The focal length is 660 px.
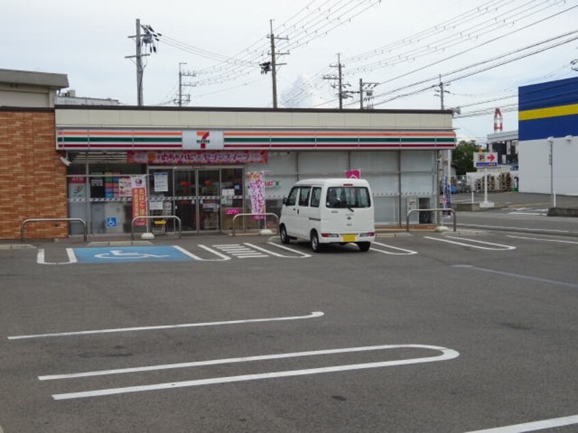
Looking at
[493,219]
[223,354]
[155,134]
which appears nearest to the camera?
[223,354]

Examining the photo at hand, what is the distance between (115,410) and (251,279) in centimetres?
754

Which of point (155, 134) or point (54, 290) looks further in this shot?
point (155, 134)

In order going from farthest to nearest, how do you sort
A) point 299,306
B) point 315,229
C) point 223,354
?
point 315,229
point 299,306
point 223,354

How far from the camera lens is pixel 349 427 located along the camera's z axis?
4758 millimetres

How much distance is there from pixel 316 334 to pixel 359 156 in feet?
57.3

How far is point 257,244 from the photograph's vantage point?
64.4 feet

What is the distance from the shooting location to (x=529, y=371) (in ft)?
20.5

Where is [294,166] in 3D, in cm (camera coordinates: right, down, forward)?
(19, -180, 2397)

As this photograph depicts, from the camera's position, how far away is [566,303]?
10023 mm

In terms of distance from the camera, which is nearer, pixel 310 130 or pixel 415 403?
pixel 415 403

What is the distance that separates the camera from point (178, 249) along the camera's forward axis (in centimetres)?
1817

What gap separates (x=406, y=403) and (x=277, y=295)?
5.60 metres

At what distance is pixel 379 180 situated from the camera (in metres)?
24.9

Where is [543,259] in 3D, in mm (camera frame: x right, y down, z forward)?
(6205, 1041, 16078)

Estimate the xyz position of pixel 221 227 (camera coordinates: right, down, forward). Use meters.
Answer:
(-2.36, 0.37, 23.08)

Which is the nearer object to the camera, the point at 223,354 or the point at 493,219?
the point at 223,354

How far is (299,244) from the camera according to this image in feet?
64.8

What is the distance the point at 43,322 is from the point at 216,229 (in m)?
14.6

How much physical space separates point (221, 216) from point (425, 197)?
801 cm

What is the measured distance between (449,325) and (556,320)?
1537mm

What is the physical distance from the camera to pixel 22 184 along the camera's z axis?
2086 cm

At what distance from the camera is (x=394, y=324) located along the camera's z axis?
331 inches
